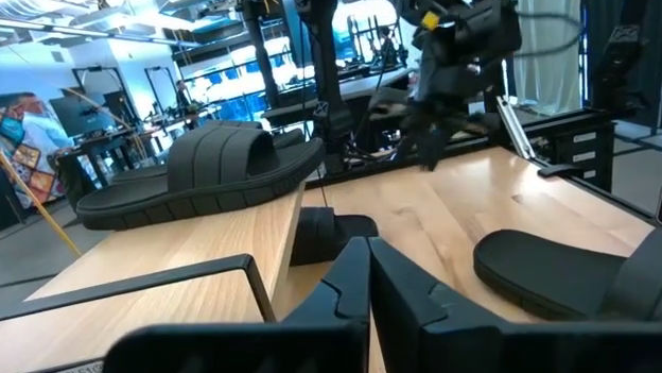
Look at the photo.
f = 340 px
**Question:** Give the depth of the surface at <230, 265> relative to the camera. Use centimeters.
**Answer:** It's about 15.7 centimeters away.

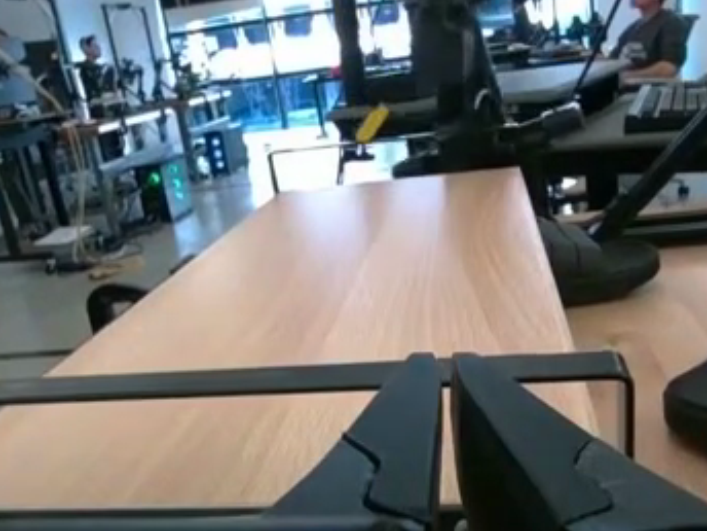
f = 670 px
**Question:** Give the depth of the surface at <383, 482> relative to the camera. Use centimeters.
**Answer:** It's about 6.4 centimeters away.

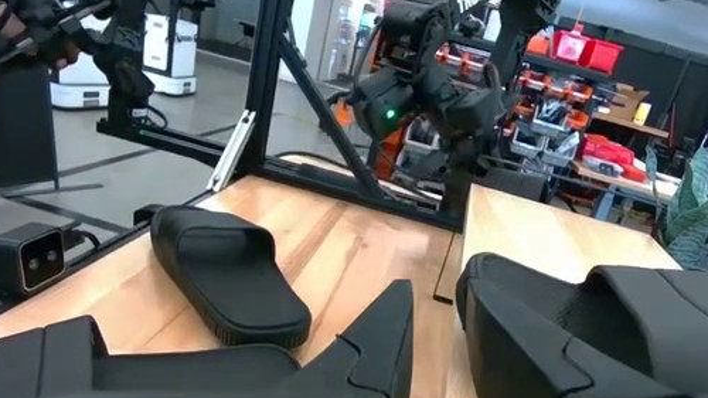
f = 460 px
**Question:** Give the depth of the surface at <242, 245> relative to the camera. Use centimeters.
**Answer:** It's about 48.6 centimeters away.

